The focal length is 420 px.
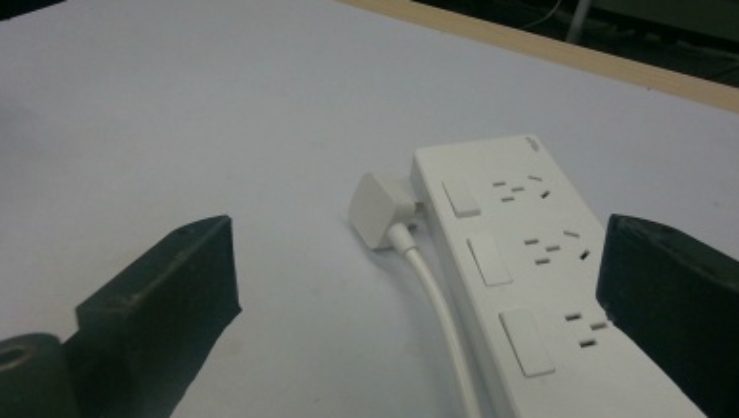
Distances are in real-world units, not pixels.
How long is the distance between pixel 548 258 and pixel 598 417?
7.5 centimetres

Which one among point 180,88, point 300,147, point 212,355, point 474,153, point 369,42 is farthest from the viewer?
point 369,42

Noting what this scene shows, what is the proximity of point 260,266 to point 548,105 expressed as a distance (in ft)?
0.872

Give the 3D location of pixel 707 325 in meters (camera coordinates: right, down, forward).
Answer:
(0.056, 0.019, 0.067)

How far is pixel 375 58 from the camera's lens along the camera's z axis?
399 millimetres

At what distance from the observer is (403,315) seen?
0.216 metres

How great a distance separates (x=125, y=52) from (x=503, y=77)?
366 millimetres

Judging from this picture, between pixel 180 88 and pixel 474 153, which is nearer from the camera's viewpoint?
pixel 474 153

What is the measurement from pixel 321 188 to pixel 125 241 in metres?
0.123

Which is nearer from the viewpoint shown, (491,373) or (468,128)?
(491,373)

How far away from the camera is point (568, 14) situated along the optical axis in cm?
168.5

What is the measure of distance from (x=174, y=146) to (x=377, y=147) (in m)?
0.151

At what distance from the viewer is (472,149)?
268mm

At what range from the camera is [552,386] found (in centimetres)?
16.6

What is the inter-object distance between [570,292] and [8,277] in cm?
29.9

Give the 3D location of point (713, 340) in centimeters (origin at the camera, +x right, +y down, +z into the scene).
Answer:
(5.6, 2.2, 6.6)

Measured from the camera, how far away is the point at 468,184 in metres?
0.247

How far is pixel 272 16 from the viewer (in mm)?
467

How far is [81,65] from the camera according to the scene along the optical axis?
39.3 centimetres

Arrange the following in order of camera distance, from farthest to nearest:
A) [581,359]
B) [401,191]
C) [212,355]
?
[401,191] → [212,355] → [581,359]

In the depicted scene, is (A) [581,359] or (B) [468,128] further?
(B) [468,128]

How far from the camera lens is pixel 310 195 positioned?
0.276 m

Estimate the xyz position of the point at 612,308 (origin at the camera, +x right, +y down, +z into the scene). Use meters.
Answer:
(0.052, 0.021, 0.088)
